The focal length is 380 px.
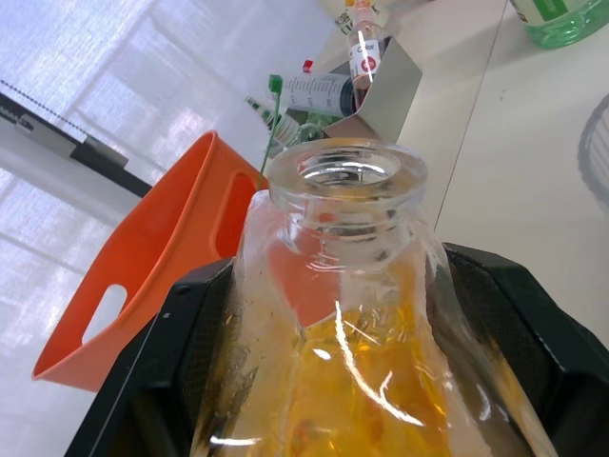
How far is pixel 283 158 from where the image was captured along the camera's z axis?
0.328 feet

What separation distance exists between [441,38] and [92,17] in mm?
582

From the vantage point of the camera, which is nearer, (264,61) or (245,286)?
(245,286)

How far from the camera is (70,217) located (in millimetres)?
590

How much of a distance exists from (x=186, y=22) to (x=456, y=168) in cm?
66.5

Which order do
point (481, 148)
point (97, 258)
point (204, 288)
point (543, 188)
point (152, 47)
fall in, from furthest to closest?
1. point (152, 47)
2. point (97, 258)
3. point (481, 148)
4. point (543, 188)
5. point (204, 288)

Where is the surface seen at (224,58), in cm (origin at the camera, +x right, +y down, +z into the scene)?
(-16.6, -34.8, 76.5)

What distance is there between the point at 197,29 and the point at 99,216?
16.38 inches

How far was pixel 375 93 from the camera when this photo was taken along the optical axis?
1.181 ft

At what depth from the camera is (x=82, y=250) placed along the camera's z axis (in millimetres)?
595

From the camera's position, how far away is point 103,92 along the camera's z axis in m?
0.634

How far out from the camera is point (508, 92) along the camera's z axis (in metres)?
0.294

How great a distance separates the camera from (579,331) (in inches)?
2.48

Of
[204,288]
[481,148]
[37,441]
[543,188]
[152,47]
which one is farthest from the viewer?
[152,47]

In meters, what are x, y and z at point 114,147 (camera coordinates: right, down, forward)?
(-0.325, -0.138, 0.636)

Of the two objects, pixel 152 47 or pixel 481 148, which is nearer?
pixel 481 148

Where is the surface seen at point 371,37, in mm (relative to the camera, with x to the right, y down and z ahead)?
(68, -193, 378)

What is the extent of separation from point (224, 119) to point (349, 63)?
16.64 inches

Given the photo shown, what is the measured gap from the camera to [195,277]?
84 mm

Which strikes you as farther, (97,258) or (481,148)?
(97,258)

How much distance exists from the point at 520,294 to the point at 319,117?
405 millimetres

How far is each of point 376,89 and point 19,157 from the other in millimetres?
541

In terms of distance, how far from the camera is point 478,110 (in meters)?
0.312
